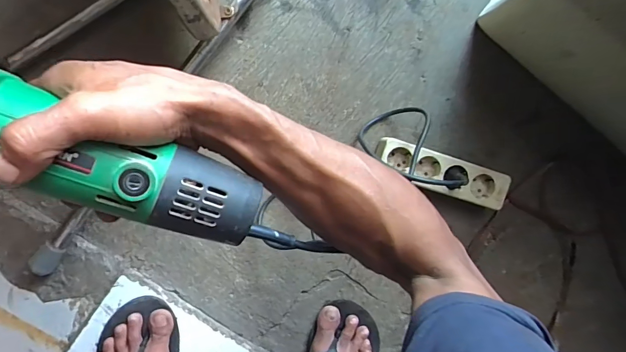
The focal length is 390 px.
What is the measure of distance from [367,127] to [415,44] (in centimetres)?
14.2

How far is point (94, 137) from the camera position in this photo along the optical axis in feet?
0.73

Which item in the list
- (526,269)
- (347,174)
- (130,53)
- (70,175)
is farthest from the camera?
(526,269)

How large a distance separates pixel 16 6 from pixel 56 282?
380 mm

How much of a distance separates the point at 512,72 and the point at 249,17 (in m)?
0.43

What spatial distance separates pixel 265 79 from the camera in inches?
22.16

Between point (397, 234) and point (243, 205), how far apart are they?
4.70 inches

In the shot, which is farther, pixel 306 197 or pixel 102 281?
pixel 102 281

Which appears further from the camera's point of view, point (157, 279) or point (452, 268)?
point (157, 279)

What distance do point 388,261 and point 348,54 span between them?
1.163 feet

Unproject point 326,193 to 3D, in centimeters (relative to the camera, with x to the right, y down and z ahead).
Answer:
(1.0, 1.4, 29.4)

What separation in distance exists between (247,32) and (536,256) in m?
0.60

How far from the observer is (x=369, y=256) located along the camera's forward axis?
32.6cm

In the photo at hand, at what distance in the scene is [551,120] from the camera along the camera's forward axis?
1.846 ft

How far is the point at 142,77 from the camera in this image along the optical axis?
240 millimetres

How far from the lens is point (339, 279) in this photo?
0.61 metres

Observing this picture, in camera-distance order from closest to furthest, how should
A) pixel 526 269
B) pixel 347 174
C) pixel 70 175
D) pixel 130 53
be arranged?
1. pixel 70 175
2. pixel 347 174
3. pixel 130 53
4. pixel 526 269

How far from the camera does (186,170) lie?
257mm

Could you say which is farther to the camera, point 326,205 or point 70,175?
point 326,205

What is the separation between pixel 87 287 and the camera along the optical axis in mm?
555

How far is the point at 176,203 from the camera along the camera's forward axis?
10.00 inches

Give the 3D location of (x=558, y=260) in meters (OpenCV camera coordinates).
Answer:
(0.428, 0.148, 0.676)

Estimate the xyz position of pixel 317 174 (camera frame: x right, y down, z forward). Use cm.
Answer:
(0.3, -0.1, 28.7)
